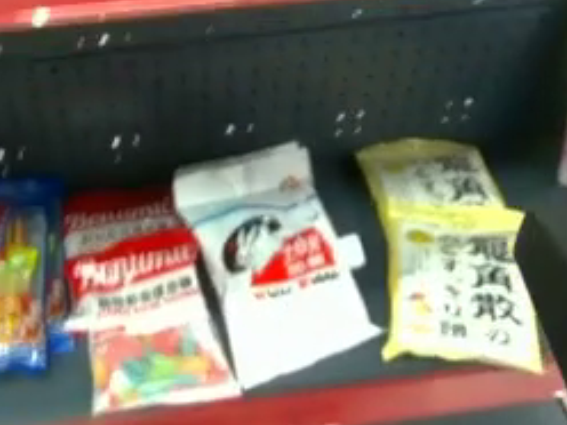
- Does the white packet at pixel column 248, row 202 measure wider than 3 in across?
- yep
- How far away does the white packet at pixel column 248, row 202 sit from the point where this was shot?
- 28.4 in
